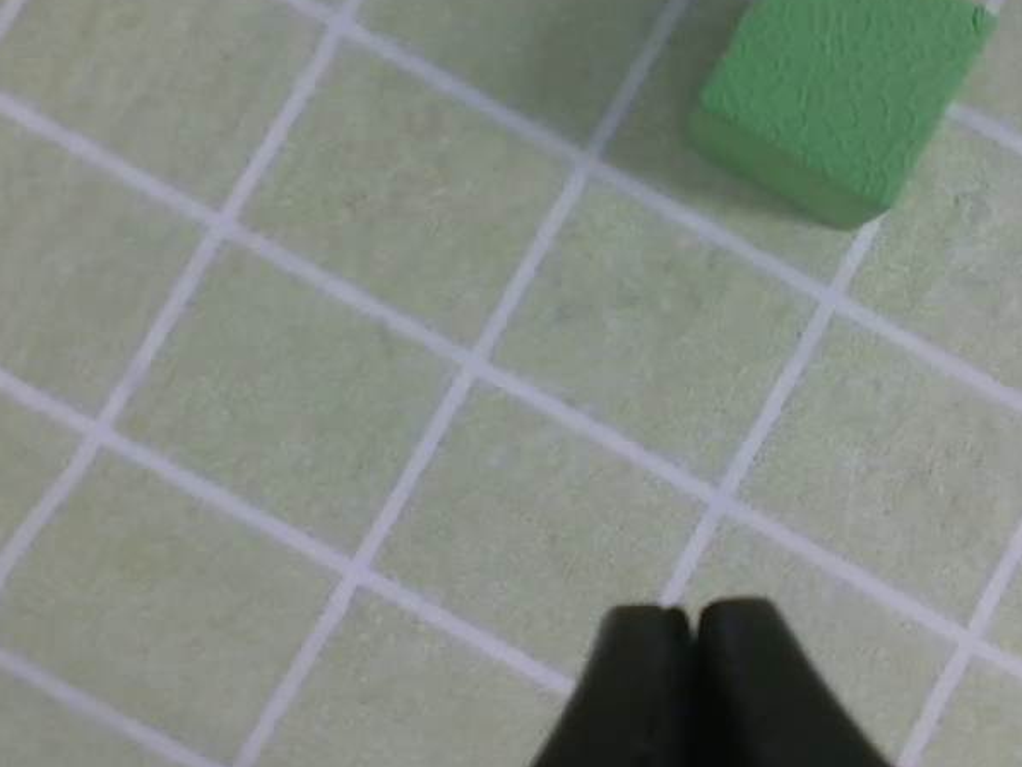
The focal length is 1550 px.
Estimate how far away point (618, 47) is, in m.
0.270
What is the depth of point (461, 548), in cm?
26.3
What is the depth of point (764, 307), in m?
0.268
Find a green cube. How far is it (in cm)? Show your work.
Position in the image: (858, 40)
Edges: (742, 22), (934, 131)
Span in the image = sqrt((934 - 742)^2 + (131 - 22)^2) = 221 px
True span ≈ 3.4 cm
Distance from the camera = focal length * true span / span in the image = 1550 * 3.4 / 221 = 23.8 cm
